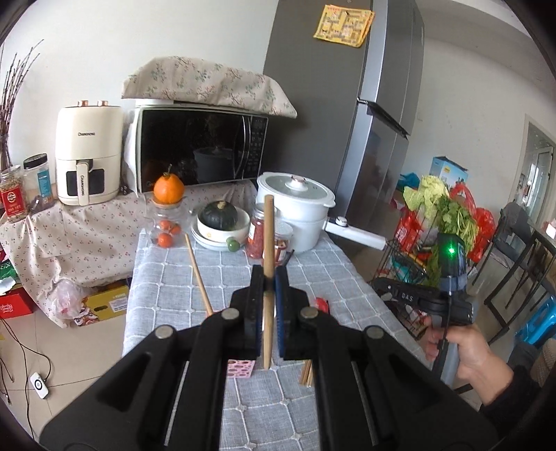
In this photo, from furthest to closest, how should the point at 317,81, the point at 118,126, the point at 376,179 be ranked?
the point at 376,179, the point at 317,81, the point at 118,126

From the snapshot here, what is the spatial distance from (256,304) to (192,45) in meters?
1.007

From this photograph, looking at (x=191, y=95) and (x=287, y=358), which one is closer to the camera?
(x=287, y=358)

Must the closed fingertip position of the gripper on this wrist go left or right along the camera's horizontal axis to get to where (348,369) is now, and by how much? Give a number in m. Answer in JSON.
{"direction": "right", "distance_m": 0.023}

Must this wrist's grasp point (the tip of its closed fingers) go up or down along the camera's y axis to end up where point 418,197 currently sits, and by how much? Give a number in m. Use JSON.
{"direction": "up", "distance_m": 0.088}

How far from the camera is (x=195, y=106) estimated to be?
52.6 centimetres

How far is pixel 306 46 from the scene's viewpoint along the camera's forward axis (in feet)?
2.292

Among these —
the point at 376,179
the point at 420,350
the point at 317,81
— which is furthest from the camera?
the point at 376,179

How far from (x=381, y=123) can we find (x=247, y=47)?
0.726 meters

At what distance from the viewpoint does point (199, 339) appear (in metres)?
0.061

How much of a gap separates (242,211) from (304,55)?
730mm

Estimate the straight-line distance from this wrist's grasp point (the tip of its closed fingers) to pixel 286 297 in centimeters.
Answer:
4.3

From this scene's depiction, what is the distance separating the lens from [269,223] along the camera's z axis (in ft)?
0.457

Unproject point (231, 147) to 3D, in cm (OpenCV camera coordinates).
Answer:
(-12.4, -23.8, 68.5)

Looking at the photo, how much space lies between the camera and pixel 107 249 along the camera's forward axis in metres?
0.538

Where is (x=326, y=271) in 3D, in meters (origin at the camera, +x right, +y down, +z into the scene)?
(0.163, 0.151, 0.579)

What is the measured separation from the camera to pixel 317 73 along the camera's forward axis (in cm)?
71.0

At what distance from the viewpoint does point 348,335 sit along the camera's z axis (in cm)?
6.7

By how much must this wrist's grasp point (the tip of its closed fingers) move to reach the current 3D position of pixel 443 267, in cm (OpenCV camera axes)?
(21.1, 2.5, 5.6)

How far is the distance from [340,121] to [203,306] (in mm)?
738

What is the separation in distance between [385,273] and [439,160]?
0.873 meters

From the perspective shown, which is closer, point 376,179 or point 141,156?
point 141,156

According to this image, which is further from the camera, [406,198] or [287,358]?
[406,198]

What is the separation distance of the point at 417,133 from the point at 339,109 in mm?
2371

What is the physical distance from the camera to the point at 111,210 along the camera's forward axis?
0.519 m

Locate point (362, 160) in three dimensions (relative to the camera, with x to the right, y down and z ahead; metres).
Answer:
(0.330, -0.203, 0.684)

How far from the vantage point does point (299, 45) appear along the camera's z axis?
28.30 inches
